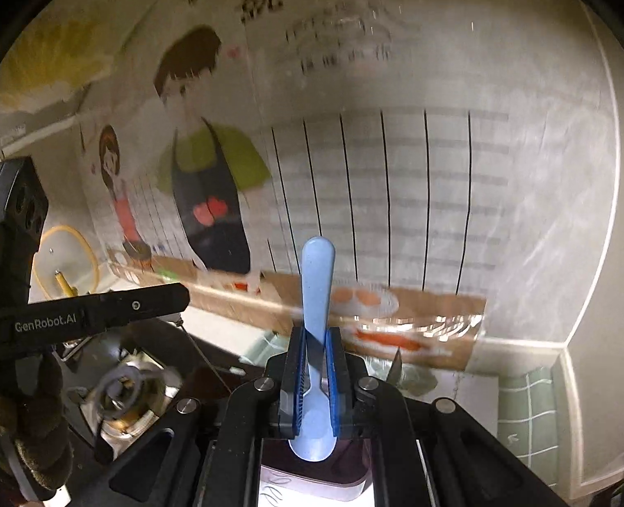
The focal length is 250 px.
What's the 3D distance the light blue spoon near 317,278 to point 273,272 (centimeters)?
26.3 cm or so.
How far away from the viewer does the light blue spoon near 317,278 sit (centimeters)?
Its depth is about 10.9 cm.
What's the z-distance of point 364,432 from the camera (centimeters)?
It's roughly 6.3 cm from the lens.
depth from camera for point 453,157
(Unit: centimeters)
Somewhere near 19.1 cm.
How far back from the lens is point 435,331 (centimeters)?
Roughly 27.3 cm from the viewpoint.
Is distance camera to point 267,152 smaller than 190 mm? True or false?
False
